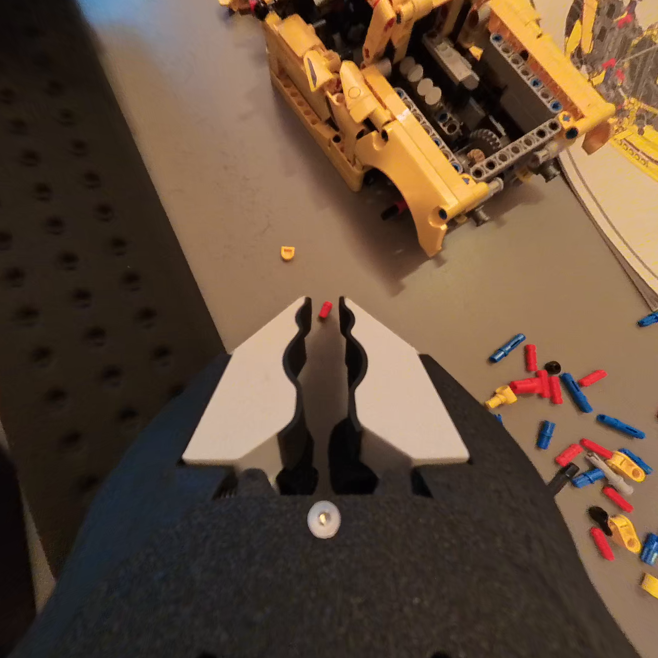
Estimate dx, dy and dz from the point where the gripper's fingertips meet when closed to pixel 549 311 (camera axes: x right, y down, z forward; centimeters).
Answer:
(13.6, 0.4, 1.7)

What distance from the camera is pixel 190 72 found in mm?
187

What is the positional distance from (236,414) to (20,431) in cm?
12.8

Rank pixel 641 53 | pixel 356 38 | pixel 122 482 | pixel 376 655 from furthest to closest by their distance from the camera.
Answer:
pixel 641 53
pixel 356 38
pixel 122 482
pixel 376 655

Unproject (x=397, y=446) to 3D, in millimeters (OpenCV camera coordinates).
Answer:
(16, 28, 65)

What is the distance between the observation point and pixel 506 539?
0.050 m

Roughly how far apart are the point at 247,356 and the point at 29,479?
0.123 meters

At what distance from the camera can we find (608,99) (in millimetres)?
182

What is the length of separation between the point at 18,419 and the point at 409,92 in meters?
0.254

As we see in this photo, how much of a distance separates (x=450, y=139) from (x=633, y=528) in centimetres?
23.5

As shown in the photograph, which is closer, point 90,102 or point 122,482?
point 122,482

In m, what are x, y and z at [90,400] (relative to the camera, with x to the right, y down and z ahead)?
(-0.113, 0.034, 0.130)

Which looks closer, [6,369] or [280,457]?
[280,457]

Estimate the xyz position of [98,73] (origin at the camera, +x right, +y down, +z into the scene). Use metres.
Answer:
(-0.144, -0.160, 0.172)

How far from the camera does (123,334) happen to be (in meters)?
0.138

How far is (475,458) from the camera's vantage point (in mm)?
64

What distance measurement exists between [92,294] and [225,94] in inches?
6.12

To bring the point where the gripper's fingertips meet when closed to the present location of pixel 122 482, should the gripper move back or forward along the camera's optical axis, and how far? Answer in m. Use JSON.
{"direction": "back", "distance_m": 0.093}

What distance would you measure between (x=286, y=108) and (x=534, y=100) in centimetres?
14.4

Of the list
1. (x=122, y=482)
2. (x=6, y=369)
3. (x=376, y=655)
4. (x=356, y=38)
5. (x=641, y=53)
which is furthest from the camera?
(x=641, y=53)

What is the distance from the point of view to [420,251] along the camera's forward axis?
0.173 m

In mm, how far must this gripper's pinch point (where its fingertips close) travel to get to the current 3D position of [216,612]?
127

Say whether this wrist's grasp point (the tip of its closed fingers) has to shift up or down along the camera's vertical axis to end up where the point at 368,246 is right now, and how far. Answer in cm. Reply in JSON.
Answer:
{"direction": "up", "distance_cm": 3.6}

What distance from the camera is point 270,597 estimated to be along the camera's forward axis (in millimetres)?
41

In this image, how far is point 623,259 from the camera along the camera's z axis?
17.4 centimetres

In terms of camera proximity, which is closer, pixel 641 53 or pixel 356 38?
pixel 356 38

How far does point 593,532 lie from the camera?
0.148 m
